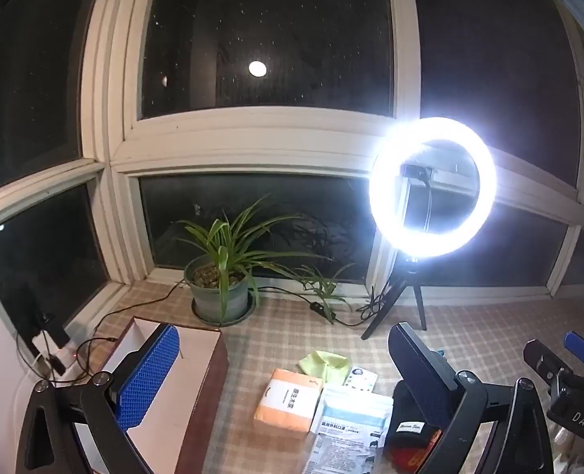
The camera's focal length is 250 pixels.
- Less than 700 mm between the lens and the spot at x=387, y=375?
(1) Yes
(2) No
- (1)
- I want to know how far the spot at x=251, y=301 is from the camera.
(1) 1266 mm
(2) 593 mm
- (2)
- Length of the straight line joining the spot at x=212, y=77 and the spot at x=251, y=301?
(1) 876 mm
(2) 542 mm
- (2)
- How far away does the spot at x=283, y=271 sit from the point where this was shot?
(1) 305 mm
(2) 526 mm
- (2)
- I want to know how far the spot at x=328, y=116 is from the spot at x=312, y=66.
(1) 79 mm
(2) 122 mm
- (2)
